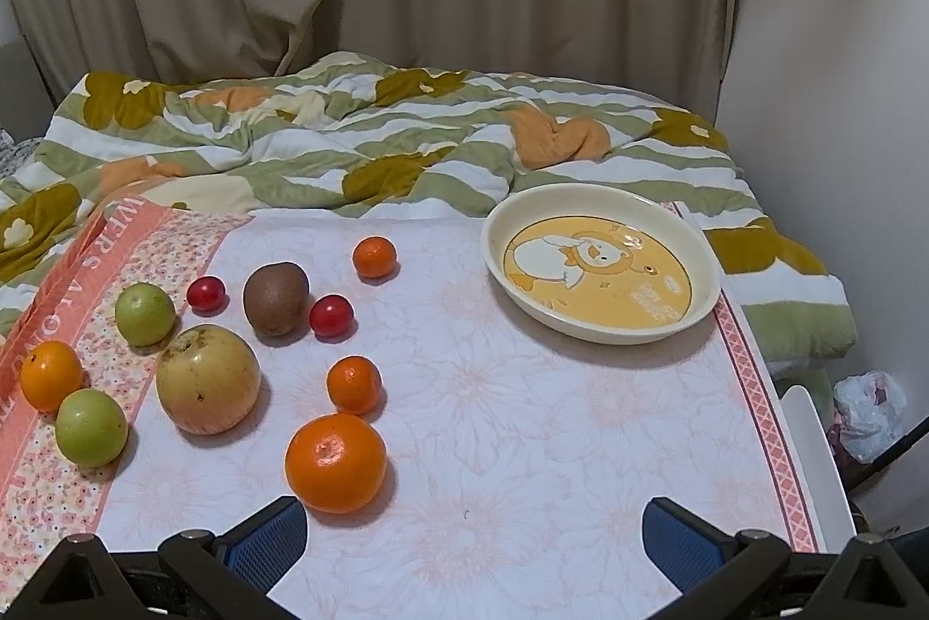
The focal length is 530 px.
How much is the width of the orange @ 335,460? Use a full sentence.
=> To grasp the orange @ 335,460, the gripper must open about 57 mm.
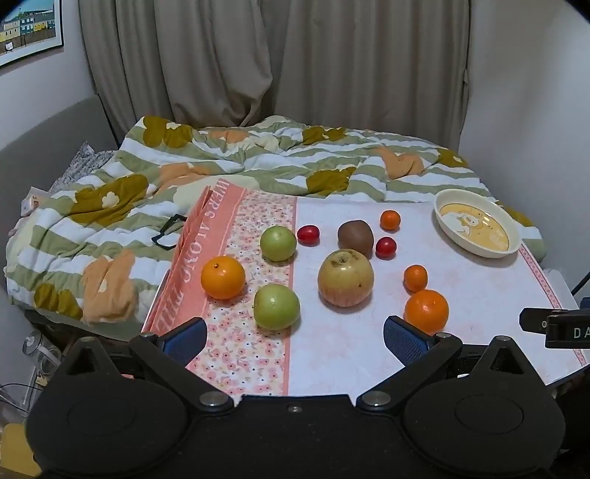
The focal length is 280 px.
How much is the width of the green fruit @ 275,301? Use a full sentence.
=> To grasp the green fruit @ 275,301, the gripper must open about 53 mm.
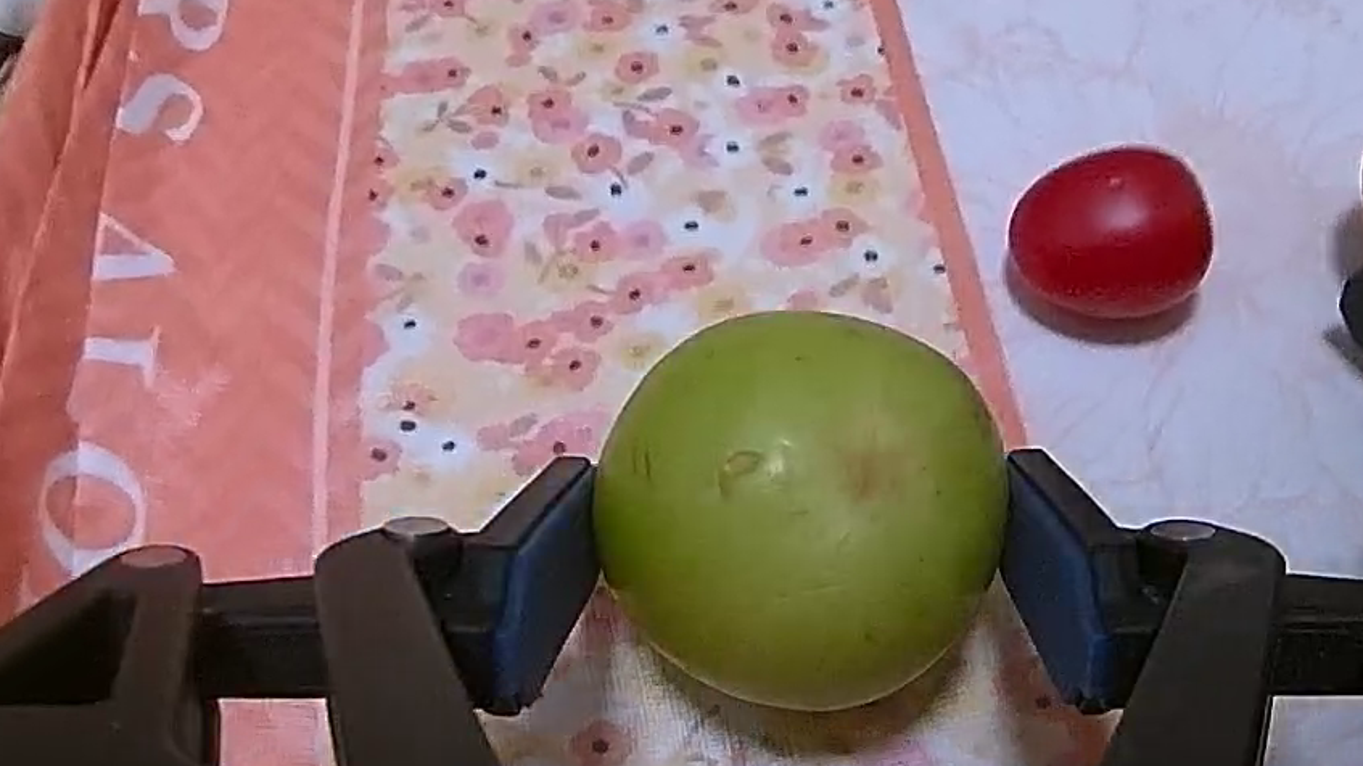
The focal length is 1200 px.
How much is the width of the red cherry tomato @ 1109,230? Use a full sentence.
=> To grasp the red cherry tomato @ 1109,230, the gripper must open about 35 mm.
